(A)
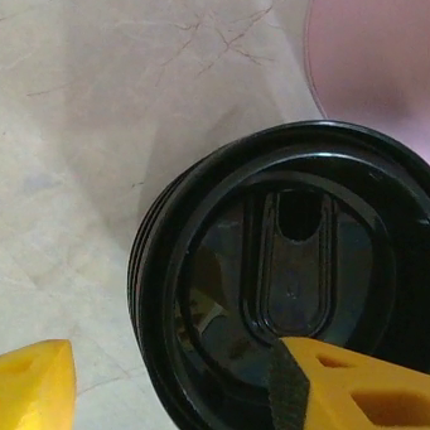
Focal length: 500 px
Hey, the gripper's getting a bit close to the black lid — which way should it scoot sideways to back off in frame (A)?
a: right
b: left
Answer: b: left
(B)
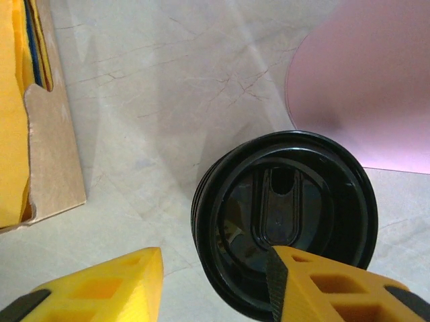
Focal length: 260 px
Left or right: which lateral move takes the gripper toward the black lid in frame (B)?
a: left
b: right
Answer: b: right
